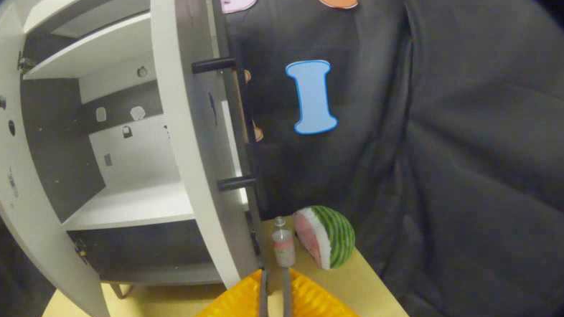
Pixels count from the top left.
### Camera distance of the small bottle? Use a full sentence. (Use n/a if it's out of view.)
The distance from the camera to the small bottle comes out to 48.8cm.

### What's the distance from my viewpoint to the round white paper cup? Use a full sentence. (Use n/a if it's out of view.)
n/a

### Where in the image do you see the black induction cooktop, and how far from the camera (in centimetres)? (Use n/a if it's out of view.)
n/a

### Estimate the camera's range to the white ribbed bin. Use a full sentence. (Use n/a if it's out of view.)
n/a

